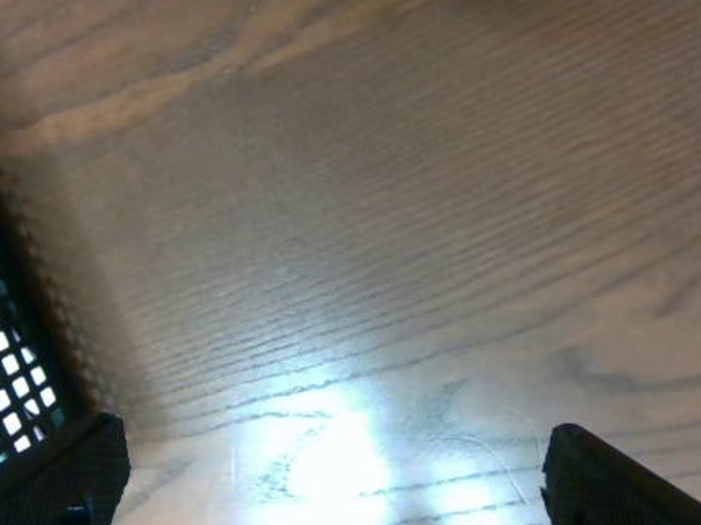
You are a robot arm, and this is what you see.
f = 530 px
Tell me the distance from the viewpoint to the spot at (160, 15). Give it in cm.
25.3 cm

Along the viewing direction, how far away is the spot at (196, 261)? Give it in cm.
27.5 cm

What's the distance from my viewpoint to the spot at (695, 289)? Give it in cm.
26.0 cm

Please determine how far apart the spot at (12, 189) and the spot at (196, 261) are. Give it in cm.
10.6 cm

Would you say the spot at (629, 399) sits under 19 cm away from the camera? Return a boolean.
false

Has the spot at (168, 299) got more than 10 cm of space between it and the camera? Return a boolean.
true

